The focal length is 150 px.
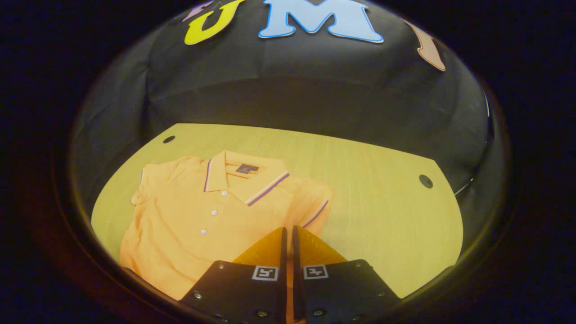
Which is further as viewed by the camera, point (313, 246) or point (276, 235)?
point (276, 235)

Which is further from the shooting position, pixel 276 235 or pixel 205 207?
pixel 205 207

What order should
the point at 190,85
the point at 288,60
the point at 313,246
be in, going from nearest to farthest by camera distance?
1. the point at 313,246
2. the point at 288,60
3. the point at 190,85

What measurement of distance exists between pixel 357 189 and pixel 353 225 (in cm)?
8.1

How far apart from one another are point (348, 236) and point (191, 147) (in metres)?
0.44

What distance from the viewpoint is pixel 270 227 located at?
18.5 cm

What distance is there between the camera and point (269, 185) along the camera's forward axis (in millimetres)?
250

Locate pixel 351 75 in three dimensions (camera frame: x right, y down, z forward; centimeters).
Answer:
(16.6, -27.1, 28.3)

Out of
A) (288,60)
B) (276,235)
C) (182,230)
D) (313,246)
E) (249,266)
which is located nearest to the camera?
(249,266)

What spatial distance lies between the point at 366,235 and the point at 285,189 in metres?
0.16

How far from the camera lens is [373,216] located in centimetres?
19.2

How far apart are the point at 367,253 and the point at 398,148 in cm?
40.4

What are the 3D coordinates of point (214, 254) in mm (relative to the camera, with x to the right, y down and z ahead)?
(-101, 138, 142)

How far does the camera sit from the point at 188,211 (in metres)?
0.19

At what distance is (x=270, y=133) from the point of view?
0.40 m

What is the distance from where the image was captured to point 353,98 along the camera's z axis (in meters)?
0.33

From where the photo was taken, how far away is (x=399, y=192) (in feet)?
0.74

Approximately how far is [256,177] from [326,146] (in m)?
0.19

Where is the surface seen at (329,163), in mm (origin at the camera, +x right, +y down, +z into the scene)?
(87, -5, 298)

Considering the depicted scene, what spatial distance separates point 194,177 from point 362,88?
1.560 feet

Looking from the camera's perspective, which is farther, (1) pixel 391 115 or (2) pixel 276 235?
(1) pixel 391 115

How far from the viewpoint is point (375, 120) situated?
34.5 centimetres

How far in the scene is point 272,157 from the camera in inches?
12.35
